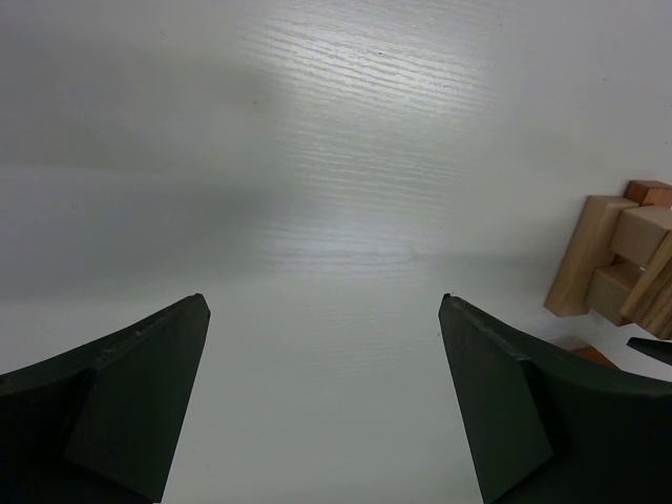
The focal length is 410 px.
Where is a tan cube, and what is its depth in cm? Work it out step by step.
Position in the image: (643, 226)
Edges: (624, 258), (655, 206)
Size in pixels = √((655 − 624)² + (258 − 206)²) = 61 px
Physical size ≈ 3.7 cm
Distance = focal length × physical size / size in pixels = 410 × 3.7 / 61 = 24.9 cm
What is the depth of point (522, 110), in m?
0.226
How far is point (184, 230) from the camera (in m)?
0.202
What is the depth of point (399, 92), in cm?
20.1
